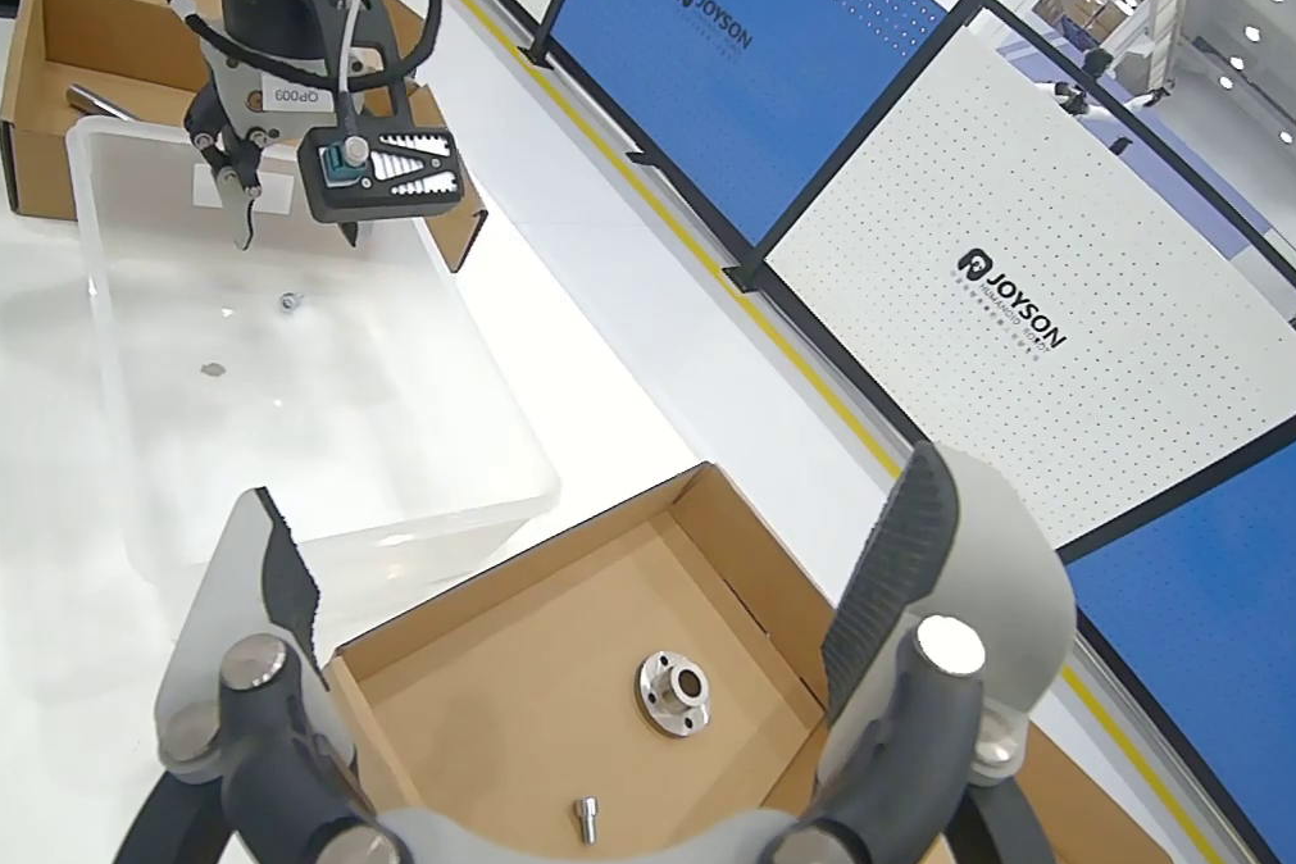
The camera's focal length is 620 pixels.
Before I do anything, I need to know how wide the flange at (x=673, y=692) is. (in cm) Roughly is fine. 5 cm
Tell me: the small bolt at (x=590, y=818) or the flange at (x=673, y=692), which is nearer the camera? The small bolt
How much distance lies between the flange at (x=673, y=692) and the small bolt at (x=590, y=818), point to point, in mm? 85 mm
